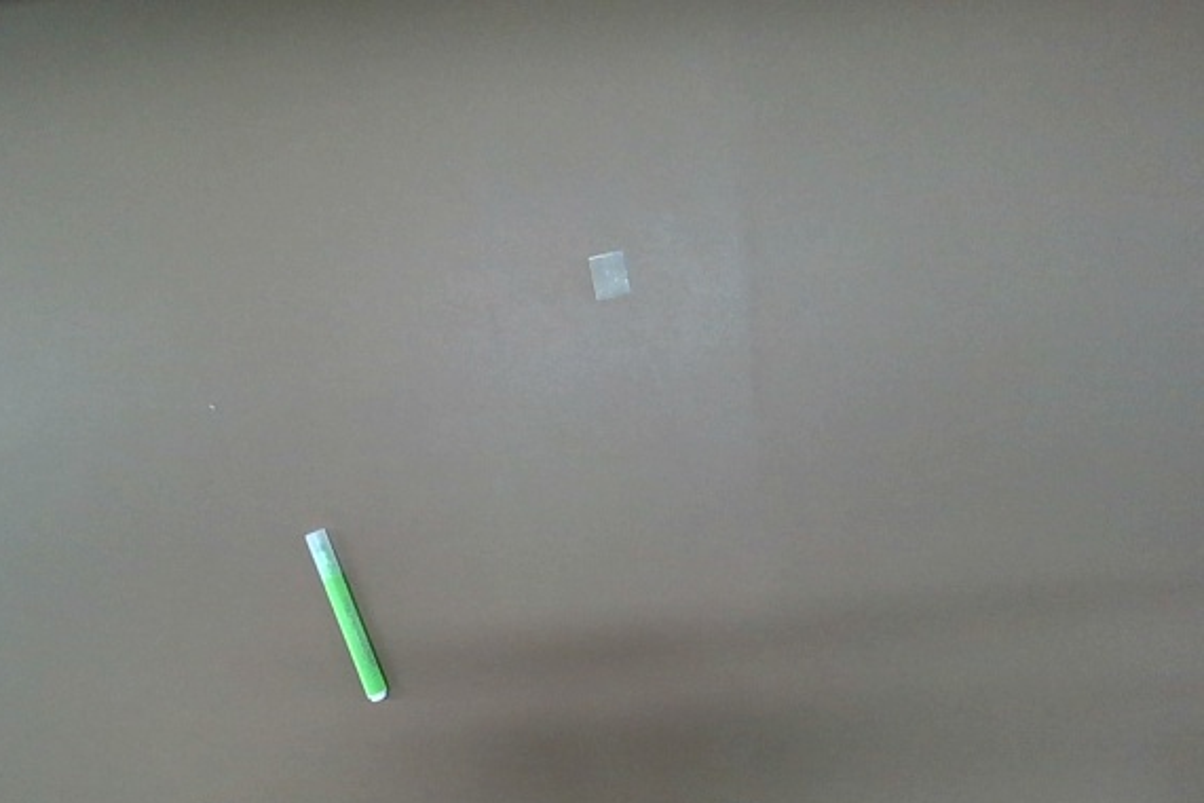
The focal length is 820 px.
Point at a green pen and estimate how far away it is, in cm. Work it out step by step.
Location: (320, 544)
Endpoints: (315, 531), (380, 700)
Apparent size = √((380 − 315)² + (700 − 531)²) = 181 px
Actual size ≈ 13.3 cm
Depth = focal length × actual size ÷ apparent size = 820 × 13.3 ÷ 181 = 60.3 cm
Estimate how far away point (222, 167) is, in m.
0.581
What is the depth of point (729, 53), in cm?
53.5
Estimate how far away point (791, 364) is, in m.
0.551
